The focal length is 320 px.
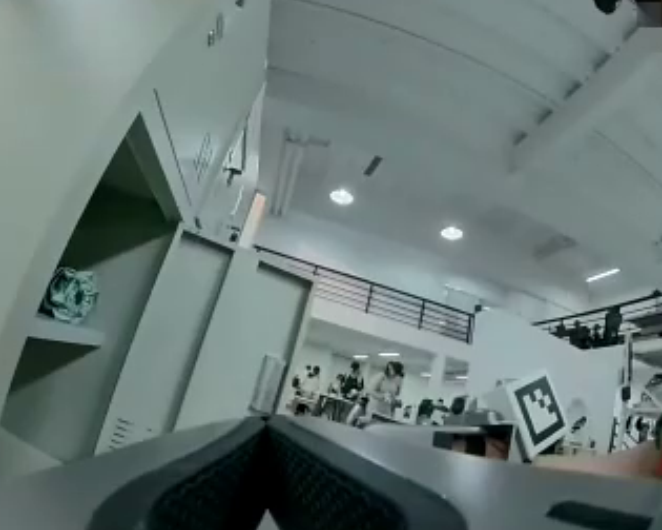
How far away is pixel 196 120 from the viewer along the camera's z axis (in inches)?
15.32

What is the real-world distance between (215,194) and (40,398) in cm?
49.7

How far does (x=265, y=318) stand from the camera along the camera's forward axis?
515 mm

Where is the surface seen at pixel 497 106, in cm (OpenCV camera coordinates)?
(104.8, -95.1, 181.9)

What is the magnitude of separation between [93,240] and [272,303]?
1.064ft

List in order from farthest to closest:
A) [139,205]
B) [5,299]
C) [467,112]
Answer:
[467,112]
[139,205]
[5,299]

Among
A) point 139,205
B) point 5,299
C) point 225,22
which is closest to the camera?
point 5,299

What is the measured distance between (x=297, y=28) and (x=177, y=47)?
1.749 m

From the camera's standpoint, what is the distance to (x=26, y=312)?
15.8cm

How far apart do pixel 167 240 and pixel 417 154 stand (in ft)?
6.307

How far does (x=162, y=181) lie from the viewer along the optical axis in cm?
35.7

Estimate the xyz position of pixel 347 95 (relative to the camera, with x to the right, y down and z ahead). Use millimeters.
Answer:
(145, -1110, 1991)

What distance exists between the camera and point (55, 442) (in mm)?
321

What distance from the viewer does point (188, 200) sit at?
46.1 cm

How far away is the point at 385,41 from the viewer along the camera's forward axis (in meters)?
1.597

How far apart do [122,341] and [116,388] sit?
0.230ft

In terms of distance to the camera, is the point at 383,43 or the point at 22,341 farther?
the point at 383,43

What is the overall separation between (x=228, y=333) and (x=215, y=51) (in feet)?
1.366

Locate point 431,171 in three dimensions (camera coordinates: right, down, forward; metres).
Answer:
(0.678, -0.611, 2.097)

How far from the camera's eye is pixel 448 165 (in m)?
2.095

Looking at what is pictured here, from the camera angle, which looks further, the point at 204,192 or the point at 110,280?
the point at 204,192

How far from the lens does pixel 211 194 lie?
585 millimetres

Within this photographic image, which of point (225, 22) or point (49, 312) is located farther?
point (225, 22)
